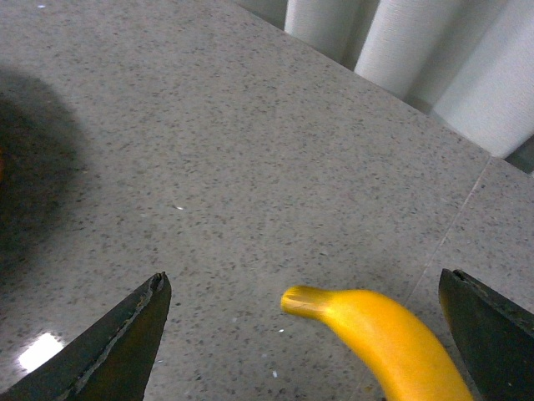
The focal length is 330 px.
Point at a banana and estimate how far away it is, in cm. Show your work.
Location: (387, 342)
Opposite edges: (364, 363), (409, 311)
Apparent span = √((409 − 364)² + (363 − 311)²) = 69 px
Actual span ≈ 3.6 cm
Distance from the camera = focal length × actual span ÷ apparent span = 330 × 3.6 ÷ 69 = 17.2 cm
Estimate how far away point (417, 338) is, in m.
0.166
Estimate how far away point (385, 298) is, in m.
0.180
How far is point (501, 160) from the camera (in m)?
0.268
